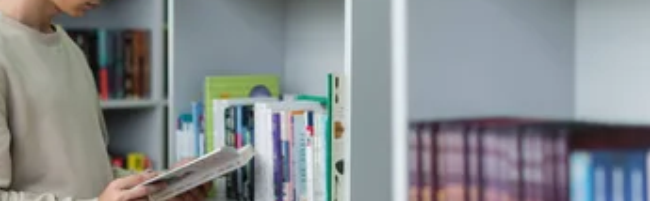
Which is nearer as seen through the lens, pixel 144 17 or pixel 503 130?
pixel 503 130

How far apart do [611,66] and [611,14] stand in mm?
78

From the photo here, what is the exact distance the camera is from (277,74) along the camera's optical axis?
340cm

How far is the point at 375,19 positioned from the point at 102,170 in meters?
0.59

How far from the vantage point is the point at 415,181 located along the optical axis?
1.77 metres

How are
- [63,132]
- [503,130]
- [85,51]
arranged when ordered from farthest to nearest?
1. [85,51]
2. [63,132]
3. [503,130]

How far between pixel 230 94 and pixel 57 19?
46.6 inches

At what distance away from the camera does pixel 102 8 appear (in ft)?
14.0

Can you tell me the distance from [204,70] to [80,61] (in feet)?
1.98

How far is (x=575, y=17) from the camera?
219cm

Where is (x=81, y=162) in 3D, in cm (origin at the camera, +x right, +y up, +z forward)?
(-43, -11, 254)

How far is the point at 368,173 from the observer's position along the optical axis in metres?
2.81

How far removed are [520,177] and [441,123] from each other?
0.46ft

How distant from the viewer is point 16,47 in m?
2.44

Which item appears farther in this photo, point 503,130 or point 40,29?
point 40,29

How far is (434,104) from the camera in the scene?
5.88ft

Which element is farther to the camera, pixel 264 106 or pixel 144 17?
pixel 144 17

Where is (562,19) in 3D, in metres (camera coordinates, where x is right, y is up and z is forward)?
(0.35, 0.12, 2.15)

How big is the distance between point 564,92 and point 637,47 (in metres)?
0.13

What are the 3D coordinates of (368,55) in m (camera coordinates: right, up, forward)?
(0.08, 0.09, 2.75)

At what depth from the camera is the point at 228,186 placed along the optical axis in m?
3.07

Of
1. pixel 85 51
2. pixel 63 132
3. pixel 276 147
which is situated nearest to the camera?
pixel 63 132

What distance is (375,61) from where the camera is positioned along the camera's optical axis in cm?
277
